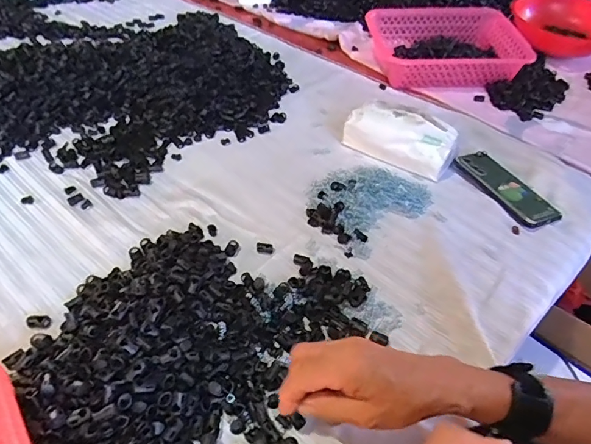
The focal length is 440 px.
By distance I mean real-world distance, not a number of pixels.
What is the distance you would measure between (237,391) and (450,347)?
22.3cm

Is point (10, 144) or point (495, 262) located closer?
point (495, 262)

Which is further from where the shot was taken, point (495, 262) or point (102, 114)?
point (102, 114)

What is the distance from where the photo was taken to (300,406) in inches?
13.72

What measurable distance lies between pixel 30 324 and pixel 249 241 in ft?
0.808

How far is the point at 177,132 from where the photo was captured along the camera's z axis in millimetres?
718

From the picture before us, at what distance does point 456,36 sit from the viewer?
0.981 meters

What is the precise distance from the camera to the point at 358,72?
915 millimetres

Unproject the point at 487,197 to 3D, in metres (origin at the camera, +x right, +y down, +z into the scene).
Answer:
(0.275, -0.034, 0.630)

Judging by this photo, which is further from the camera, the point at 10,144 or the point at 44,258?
the point at 10,144

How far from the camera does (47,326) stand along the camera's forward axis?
465mm

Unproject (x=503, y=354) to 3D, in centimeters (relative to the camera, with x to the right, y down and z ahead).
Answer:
(21.5, 13.6, 45.0)

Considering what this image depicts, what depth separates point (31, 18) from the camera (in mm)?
1027

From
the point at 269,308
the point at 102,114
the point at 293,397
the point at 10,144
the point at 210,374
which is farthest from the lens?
the point at 102,114

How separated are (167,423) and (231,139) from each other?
455 mm

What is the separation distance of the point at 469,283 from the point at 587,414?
0.652ft

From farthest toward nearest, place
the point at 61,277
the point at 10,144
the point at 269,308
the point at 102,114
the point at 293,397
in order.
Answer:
the point at 102,114 > the point at 10,144 > the point at 61,277 > the point at 269,308 > the point at 293,397

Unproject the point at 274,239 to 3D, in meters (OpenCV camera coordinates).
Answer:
(-0.026, 0.023, 0.560)

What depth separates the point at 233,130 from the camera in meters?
0.727

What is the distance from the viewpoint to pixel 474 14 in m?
0.951

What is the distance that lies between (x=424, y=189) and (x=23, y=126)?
61.1cm

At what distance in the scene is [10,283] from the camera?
1.661 feet

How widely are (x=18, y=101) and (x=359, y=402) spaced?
68.2 centimetres
